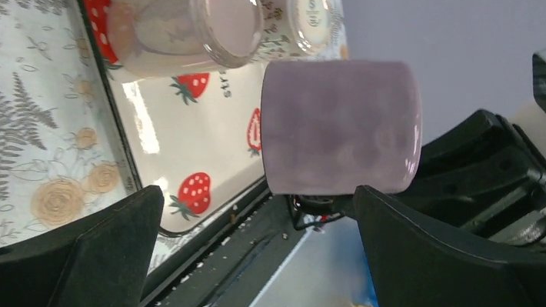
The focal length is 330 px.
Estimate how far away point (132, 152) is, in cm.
30.5
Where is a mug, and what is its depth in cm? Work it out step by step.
Position in the image: (341, 127)
Edges: (261, 127), (421, 127)
Apparent size = 421 - 261 = 160 px
True size ≈ 8.6 cm
Distance from the camera = focal length · true size / apparent size = 330 · 8.6 / 160 = 17.7 cm
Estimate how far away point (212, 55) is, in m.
0.249
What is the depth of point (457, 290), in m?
0.071
